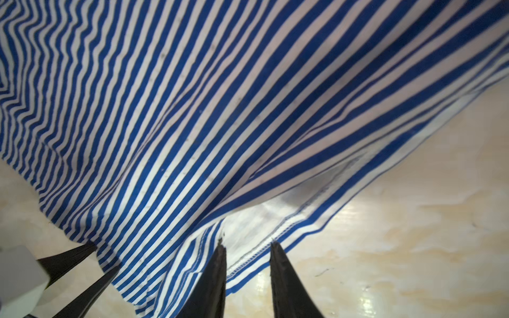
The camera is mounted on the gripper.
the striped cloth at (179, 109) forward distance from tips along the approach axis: 7 cm.
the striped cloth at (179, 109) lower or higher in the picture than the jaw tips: Higher.
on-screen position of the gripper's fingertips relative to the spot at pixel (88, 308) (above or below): Above.
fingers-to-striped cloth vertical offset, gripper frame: 6 cm up.
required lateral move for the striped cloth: Left.
